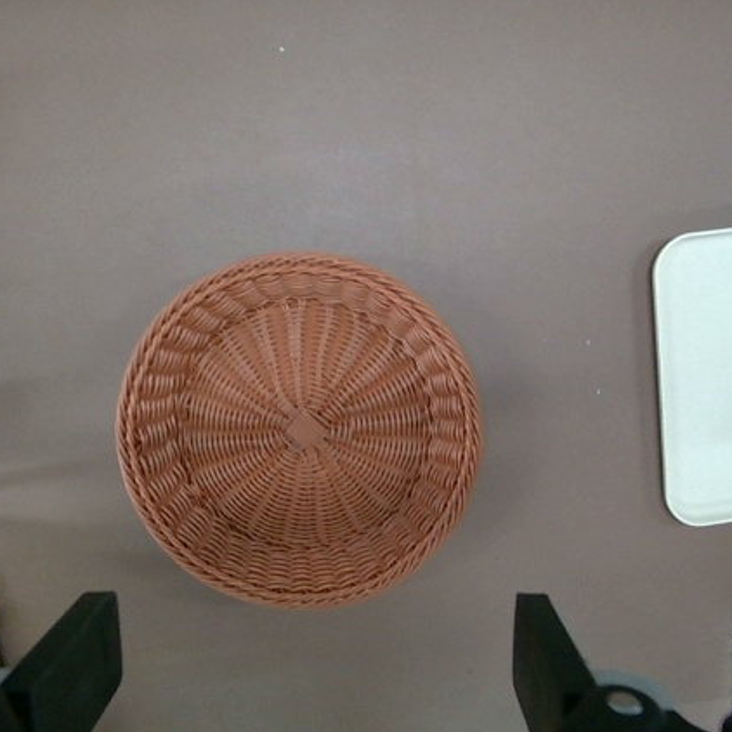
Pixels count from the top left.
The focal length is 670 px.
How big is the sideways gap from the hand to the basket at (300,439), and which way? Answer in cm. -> Left: 4.7 centimetres.
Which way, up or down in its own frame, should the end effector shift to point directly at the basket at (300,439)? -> Down.
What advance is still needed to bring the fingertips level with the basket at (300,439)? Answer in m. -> Approximately 0.414 metres.
